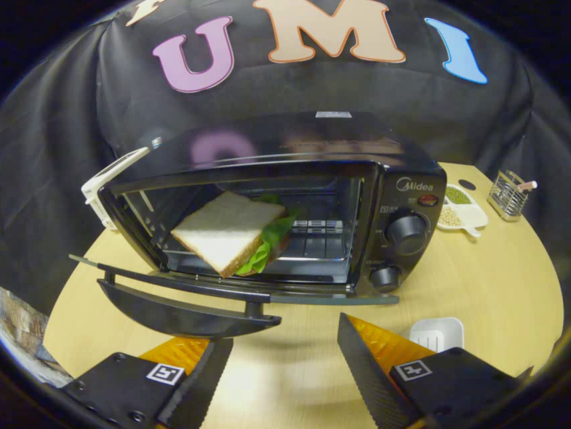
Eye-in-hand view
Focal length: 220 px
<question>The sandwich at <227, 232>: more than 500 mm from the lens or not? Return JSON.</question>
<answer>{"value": false}</answer>
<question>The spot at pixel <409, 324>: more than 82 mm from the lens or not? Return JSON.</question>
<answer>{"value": true}</answer>
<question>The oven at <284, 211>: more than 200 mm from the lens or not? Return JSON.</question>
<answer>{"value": true}</answer>
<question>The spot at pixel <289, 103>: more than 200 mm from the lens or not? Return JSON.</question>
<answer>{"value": true}</answer>
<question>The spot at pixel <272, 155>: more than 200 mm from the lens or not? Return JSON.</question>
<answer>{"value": false}</answer>
